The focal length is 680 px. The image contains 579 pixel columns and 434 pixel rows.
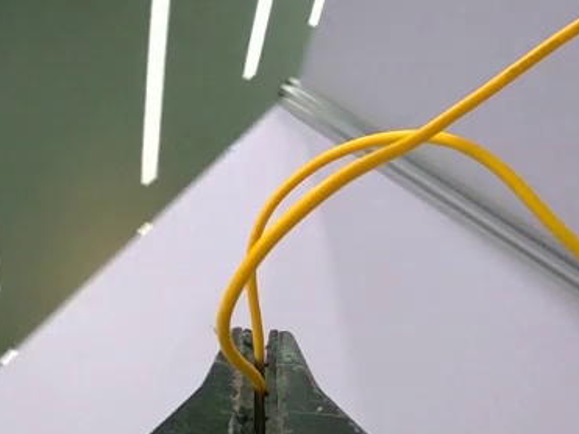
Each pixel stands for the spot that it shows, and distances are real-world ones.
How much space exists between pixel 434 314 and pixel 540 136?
24.8 cm

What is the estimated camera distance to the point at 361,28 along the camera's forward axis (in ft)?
2.88

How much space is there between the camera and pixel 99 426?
2.181ft

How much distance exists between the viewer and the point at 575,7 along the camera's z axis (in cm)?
71.2

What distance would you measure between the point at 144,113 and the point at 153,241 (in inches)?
15.88

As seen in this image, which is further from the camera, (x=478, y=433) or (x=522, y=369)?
(x=522, y=369)

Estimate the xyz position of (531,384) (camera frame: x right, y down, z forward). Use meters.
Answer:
(0.290, 0.202, 0.806)

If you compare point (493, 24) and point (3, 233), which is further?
point (3, 233)

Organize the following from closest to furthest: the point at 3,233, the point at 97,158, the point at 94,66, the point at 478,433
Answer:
the point at 478,433, the point at 3,233, the point at 97,158, the point at 94,66

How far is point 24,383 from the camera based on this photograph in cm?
67.5

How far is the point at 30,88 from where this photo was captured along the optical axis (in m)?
1.12

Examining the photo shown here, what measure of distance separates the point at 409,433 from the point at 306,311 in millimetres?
181

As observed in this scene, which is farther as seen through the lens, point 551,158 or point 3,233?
point 3,233

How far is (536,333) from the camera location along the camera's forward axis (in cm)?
85.3

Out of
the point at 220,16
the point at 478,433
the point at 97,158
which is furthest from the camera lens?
the point at 220,16

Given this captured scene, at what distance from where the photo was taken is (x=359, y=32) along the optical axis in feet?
2.89

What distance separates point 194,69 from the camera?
1247 mm

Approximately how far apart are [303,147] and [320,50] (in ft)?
0.43

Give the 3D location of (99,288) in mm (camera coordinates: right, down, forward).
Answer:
(-218, 81, 758)

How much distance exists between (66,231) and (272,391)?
35.77 inches

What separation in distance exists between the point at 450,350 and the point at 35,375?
47.6cm

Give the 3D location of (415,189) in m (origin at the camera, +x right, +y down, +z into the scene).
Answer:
(0.176, -0.037, 0.957)

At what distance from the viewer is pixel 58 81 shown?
45.01 inches
